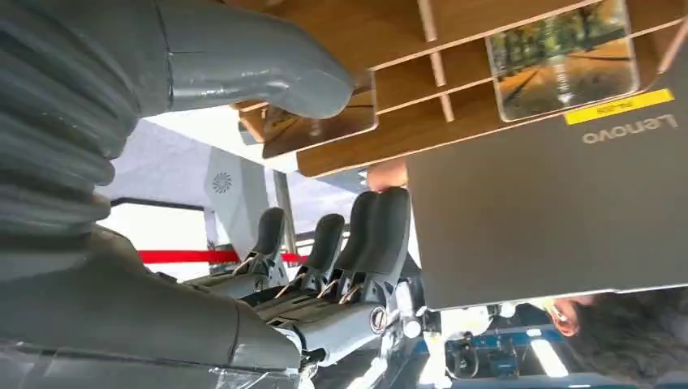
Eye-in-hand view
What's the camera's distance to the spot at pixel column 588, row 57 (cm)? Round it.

roughly 15 cm

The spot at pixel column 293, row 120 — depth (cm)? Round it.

roughly 15 cm

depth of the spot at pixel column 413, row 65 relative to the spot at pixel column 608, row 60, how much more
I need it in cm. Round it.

roughly 3 cm

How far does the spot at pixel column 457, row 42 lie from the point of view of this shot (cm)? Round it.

roughly 15 cm

